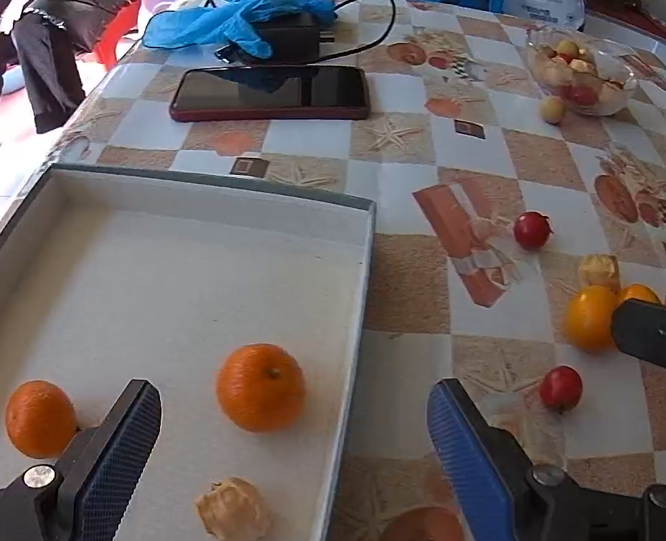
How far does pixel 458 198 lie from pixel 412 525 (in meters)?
0.20

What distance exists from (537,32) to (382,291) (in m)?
0.34

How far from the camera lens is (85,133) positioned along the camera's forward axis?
0.31m

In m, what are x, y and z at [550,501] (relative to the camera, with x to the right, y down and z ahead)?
(0.040, 0.042, 0.065)

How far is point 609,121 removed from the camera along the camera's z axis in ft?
1.20

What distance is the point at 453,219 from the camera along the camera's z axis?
0.887 feet

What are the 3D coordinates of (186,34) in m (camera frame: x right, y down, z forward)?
(-0.138, -0.231, 0.367)

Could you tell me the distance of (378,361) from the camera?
8.38 inches

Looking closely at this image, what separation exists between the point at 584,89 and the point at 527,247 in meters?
0.21

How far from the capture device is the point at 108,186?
0.804 ft

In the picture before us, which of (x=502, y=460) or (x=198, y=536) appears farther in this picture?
(x=198, y=536)

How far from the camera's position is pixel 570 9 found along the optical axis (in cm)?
128.8

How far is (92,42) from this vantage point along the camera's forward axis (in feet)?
3.26

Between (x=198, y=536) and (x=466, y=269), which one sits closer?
(x=198, y=536)

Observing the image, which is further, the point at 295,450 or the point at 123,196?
the point at 123,196

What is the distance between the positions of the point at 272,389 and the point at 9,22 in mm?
1233

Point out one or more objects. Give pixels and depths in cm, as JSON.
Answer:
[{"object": "tablecloth", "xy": [519, 155], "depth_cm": 31.6}, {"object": "pale peeled fruit", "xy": [234, 511], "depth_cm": 14.2}, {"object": "white tray", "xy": [161, 241], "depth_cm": 24.6}]

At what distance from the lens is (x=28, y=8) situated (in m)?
0.77
